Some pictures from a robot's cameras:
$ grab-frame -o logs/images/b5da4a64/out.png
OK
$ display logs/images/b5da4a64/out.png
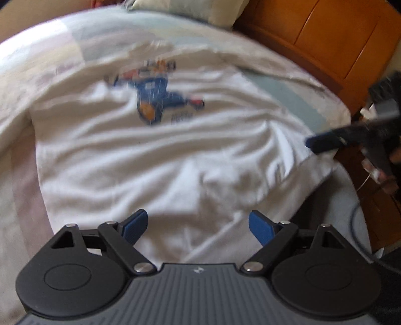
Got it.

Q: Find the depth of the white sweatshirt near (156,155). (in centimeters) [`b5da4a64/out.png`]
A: around 20.6 centimeters
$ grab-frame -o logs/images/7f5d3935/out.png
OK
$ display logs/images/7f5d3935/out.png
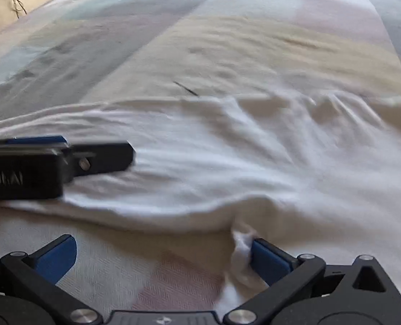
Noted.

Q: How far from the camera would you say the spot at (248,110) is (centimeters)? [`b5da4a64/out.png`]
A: around 30.0 centimeters
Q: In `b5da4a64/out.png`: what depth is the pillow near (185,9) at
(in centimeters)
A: around 64.8 centimeters
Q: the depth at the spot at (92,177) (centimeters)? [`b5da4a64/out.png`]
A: around 17.2 centimeters
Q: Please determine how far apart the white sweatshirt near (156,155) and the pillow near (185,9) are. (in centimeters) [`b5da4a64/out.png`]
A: around 86.8 centimeters
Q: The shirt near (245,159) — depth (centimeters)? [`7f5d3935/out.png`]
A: around 20.1 centimeters
